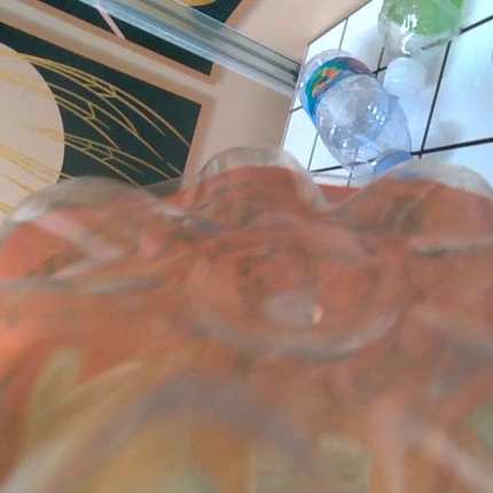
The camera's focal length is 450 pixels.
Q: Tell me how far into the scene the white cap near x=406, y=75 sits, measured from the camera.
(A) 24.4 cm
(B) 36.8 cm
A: B
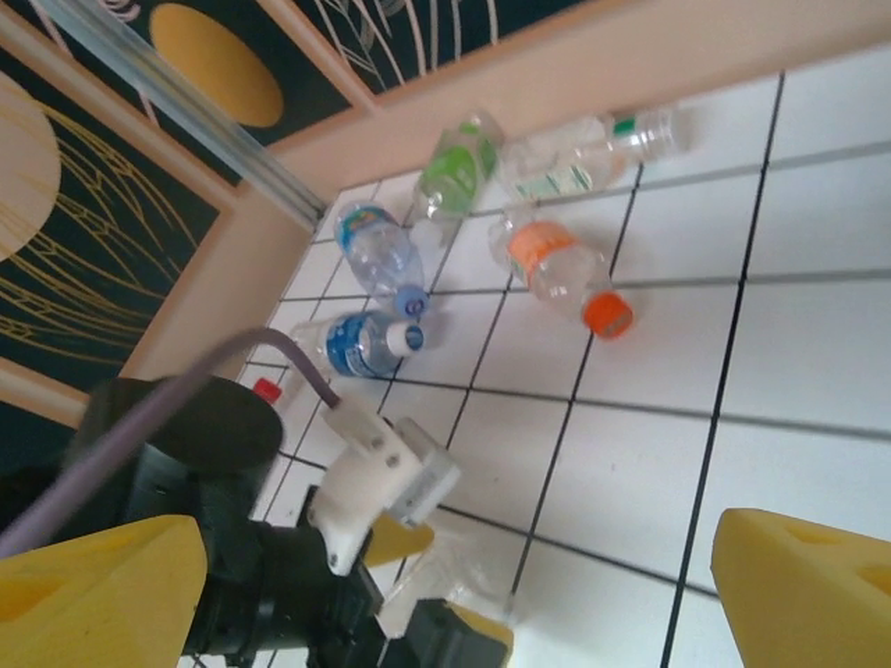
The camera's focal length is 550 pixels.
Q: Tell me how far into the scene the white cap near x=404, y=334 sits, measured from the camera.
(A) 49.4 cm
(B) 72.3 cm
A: A
